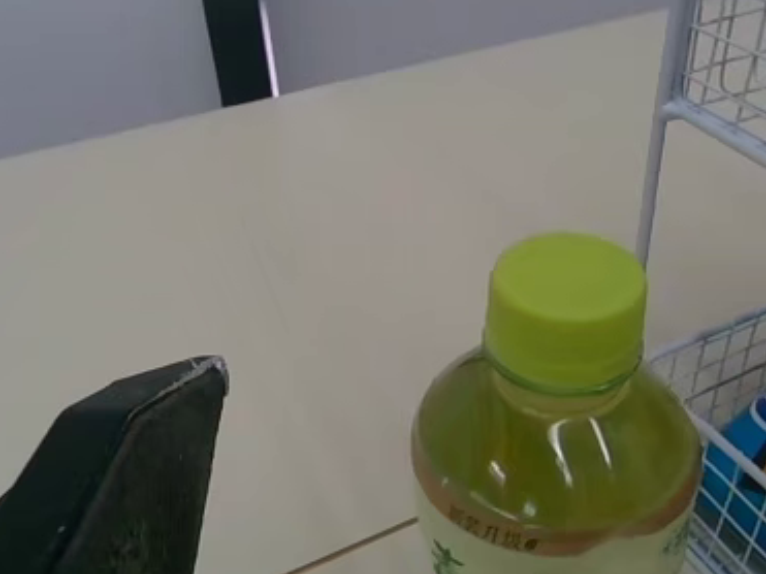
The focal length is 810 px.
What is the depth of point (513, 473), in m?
0.16
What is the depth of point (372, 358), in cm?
37.0
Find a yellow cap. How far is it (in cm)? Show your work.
Location: (566, 312)
Endpoints: (488, 311), (643, 311)
Size in pixels = 643 - 488 = 155 px
Physical size: about 2.8 cm
Depth = focal length * physical size / size in pixels = 810 * 2.8 / 155 = 14.6 cm
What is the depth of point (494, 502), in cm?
15.9
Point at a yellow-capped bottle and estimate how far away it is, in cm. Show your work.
Location: (556, 457)
Endpoints: (419, 520), (694, 494)
Size in pixels = sqrt((694 - 419)^2 + (520 - 494)^2) = 276 px
Physical size: about 5.8 cm
Depth = focal length * physical size / size in pixels = 810 * 5.8 / 276 = 17.0 cm
